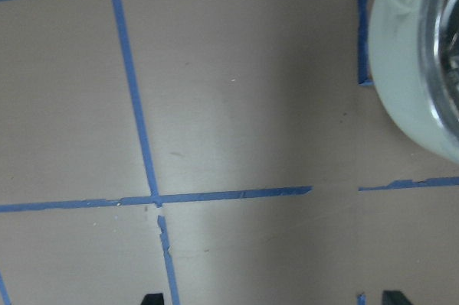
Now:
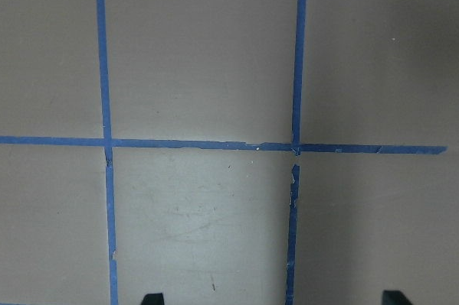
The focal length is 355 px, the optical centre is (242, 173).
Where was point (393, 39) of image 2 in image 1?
[234, 79]
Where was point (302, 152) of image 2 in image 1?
[164, 204]
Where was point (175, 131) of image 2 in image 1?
[35, 195]
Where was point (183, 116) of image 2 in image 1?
[38, 179]
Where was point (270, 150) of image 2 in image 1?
[132, 204]
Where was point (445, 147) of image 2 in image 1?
[310, 187]
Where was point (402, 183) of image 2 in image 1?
[271, 225]
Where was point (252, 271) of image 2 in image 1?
out of view
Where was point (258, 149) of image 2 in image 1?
[119, 204]
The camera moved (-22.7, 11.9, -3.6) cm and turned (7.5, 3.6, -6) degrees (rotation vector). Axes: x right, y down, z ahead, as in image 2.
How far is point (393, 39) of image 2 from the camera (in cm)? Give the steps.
Match in image 1: (234, 79)
Lens distortion: small
Corrected for the turn = (234, 79) rotated by (-7.5, -3.6, 6) degrees = (219, 126)
Disparity in x = 219 - 393 = -174 px
Pixels from centre = 219 - 242 = -23 px
Depth = (focal length · move right - pixels from centre · move ahead) / disparity = (355 · (-22.7) - (-23) · (-3.6)) / (-174) = (-8058.5 - 82.8) / (-174) = -8141.3 / (-174) = 46.8 cm
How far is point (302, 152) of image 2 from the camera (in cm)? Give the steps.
Match in image 1: (164, 204)
Lens distortion: small
Corrected for the turn = (164, 204) rotated by (-7.5, -3.6, 6) degrees = (133, 243)
Disparity in x = 133 - 302 = -169 px
Pixels from centre = 133 - 242 = -109 px
Depth = (focal length · move right - pixels from centre · move ahead) / disparity = (355 · (-22.7) - (-109) · (-3.6)) / (-169) = (-8058.5 - 392.4) / (-169) = -8450.9 / (-169) = 50.0 cm
